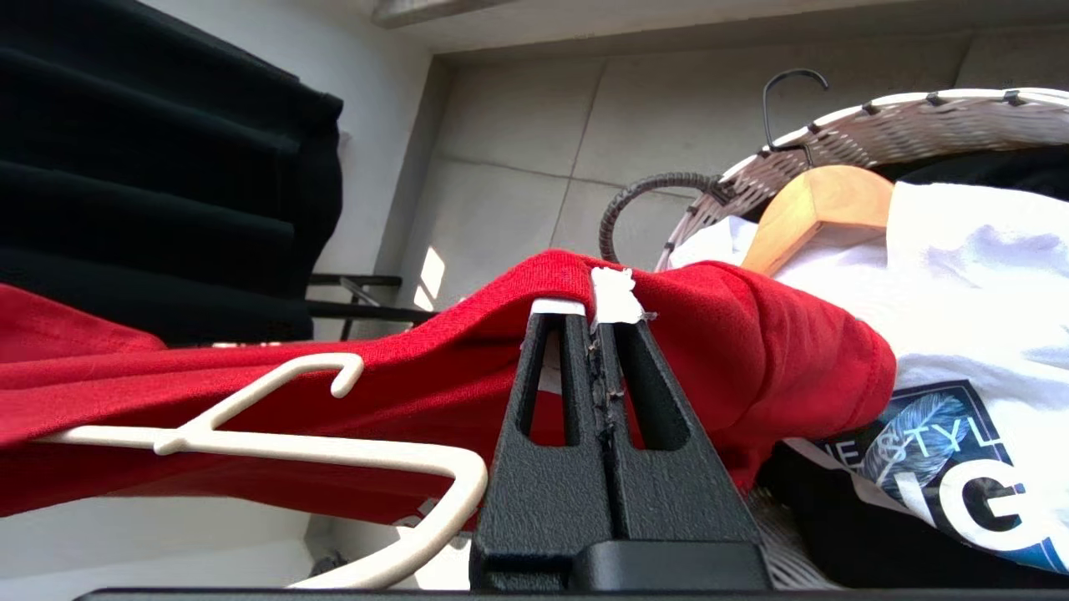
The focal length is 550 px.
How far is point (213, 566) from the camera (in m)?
1.571
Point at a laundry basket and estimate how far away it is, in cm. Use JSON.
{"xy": [911, 126], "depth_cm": 38.4}
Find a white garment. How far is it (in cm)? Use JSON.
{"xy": [955, 282], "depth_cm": 32.5}
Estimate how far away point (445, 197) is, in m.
1.501
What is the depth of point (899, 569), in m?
0.353
